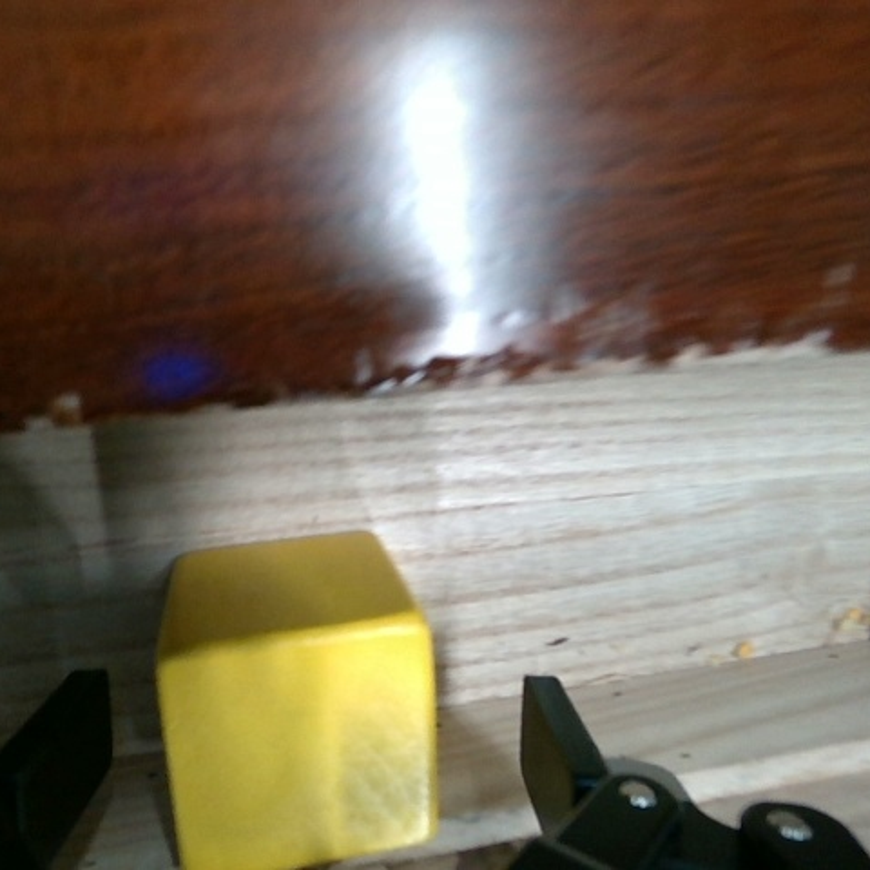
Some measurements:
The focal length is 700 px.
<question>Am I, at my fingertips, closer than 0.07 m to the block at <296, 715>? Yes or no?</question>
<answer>Yes</answer>
